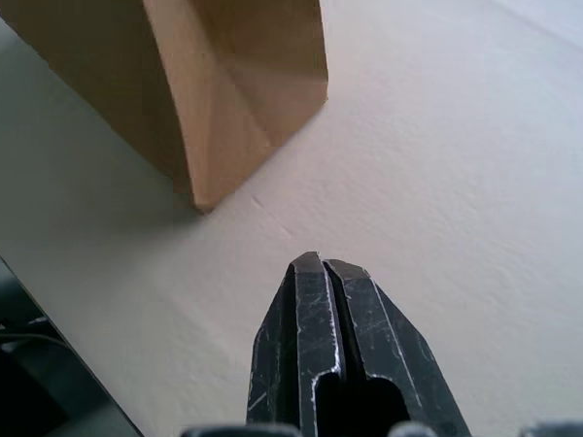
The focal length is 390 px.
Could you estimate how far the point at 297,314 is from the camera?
0.067 metres

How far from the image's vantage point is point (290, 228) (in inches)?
6.78

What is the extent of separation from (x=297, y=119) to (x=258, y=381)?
15.5 cm

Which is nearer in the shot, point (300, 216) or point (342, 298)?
point (342, 298)

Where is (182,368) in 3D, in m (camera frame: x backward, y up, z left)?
(-0.150, -0.059, 0.043)

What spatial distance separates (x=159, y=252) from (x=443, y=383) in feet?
0.456

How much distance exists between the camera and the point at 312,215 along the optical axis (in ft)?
0.575

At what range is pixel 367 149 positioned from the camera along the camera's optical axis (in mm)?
189

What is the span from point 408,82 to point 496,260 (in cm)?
10.4

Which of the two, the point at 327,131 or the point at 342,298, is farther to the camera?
the point at 327,131

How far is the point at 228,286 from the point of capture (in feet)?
0.532

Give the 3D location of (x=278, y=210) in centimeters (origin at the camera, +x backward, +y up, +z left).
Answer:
(-17.7, 0.4, 0.6)

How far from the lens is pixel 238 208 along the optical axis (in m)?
0.178

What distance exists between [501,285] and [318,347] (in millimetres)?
124

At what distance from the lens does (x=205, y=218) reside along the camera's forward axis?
0.580 ft

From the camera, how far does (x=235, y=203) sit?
17.9 centimetres

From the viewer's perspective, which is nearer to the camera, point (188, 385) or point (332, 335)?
point (332, 335)

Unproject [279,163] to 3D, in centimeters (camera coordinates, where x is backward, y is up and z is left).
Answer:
(-18.8, 2.7, 0.6)

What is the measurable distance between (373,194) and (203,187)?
7.7 centimetres

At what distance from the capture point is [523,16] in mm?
219

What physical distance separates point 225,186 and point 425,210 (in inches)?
3.58
